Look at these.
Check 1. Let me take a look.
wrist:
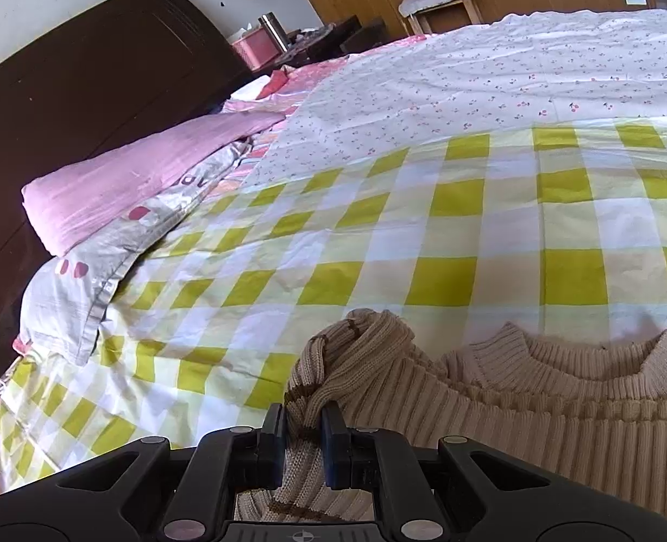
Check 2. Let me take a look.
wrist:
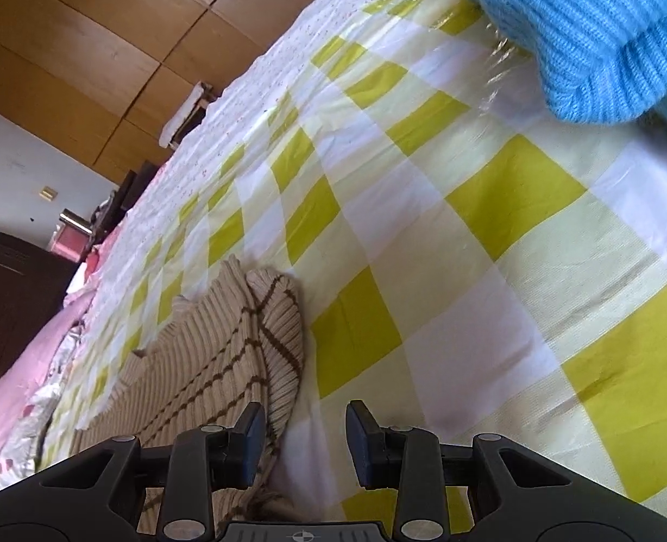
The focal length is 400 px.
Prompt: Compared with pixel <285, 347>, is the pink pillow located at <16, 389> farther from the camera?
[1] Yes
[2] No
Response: [1] Yes

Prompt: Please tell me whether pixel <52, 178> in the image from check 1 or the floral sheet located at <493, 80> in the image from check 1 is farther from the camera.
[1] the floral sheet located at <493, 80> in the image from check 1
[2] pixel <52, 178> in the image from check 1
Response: [2] pixel <52, 178> in the image from check 1

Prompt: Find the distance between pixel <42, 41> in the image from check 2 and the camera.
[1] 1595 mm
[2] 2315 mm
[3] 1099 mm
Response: [1] 1595 mm

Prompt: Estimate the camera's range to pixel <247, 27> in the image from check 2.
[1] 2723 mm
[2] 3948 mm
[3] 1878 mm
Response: [3] 1878 mm

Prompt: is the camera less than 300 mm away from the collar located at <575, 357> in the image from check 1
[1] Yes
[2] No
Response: [1] Yes

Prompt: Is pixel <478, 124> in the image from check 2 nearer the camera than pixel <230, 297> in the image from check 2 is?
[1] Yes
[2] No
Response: [1] Yes

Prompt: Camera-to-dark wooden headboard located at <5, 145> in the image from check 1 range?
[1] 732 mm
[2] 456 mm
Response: [1] 732 mm

